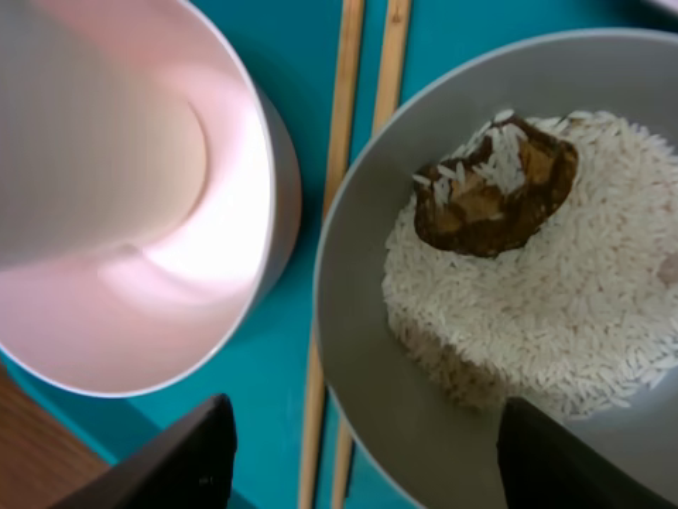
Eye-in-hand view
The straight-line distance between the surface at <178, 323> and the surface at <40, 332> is 4.1 cm.
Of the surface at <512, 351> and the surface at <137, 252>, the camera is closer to the surface at <512, 351>.
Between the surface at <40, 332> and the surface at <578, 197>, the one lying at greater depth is the surface at <40, 332>.
